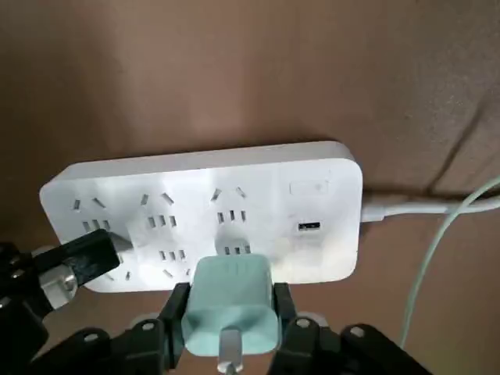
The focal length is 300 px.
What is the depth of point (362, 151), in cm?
18.4
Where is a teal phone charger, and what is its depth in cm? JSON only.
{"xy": [230, 299], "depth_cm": 13.0}
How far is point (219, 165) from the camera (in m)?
0.16
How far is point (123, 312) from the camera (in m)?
0.25
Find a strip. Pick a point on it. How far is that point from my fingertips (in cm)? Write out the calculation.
Where the fingertips would meet: pixel (234, 294), depth ≈ 15.6 cm
Strip: pixel (203, 195), depth ≈ 16.8 cm
Forward = object depth - fingertip depth = 16.8 - 15.6 = 1.2 cm
Right of the fingertips ≈ -1.8 cm
Down from the fingertips ≈ -5.1 cm
Distance = √(forward² + right² + down²) = √(1.2² + (-1.8)² + (-5.1)²) = 5.5 cm
